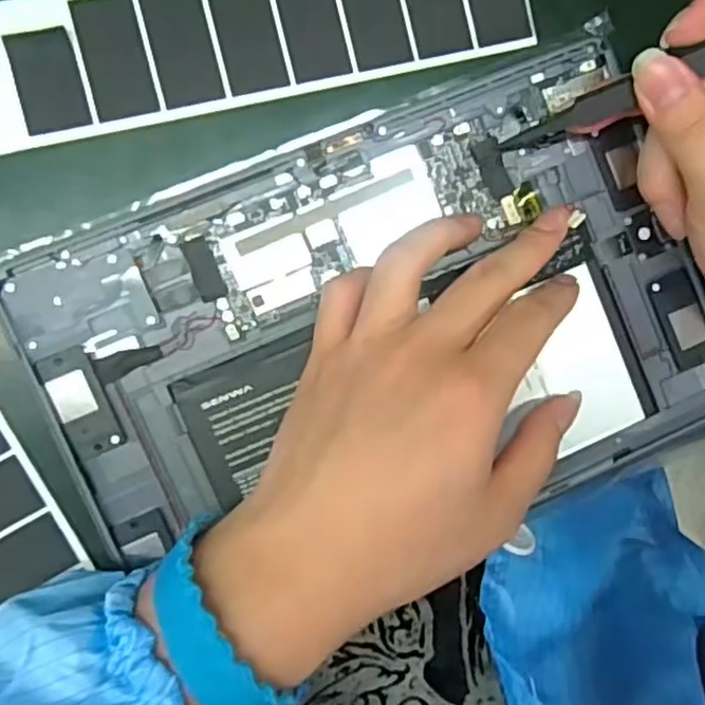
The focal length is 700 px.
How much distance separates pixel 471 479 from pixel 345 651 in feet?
0.451

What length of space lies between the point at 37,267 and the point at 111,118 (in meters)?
0.070

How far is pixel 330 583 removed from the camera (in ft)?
0.706

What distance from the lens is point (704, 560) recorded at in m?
0.366

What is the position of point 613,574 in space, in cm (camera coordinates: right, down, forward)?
(12.1, 10.2, 32.0)

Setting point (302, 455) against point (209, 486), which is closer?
point (302, 455)

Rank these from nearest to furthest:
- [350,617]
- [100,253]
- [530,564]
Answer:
[350,617] → [100,253] → [530,564]

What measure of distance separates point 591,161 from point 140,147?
0.184 metres

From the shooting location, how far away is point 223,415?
27.6cm

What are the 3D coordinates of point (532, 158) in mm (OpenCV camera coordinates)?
(73, -79, 273)

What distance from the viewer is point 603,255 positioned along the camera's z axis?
0.280 meters

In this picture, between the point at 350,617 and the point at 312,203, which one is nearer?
the point at 350,617

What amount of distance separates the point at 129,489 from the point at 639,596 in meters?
0.215

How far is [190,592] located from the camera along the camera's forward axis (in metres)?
0.214

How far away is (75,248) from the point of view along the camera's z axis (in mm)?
266

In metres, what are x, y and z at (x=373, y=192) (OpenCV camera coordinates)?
(0.009, -0.063, 0.271)

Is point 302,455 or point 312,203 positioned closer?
point 302,455

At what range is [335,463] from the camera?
22.3cm

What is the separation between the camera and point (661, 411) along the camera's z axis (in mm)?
286

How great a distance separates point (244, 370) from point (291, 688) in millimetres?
111

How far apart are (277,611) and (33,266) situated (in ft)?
0.496

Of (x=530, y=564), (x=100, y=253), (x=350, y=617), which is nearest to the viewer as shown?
(x=350, y=617)

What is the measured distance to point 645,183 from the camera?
0.837 feet
